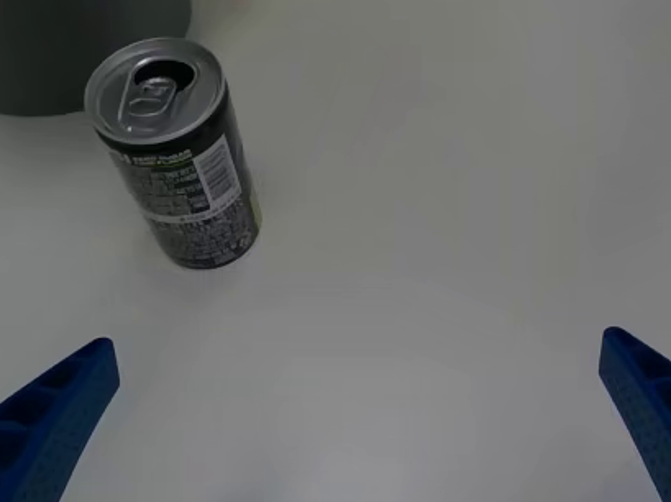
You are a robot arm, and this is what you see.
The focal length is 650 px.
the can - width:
0.048 metres
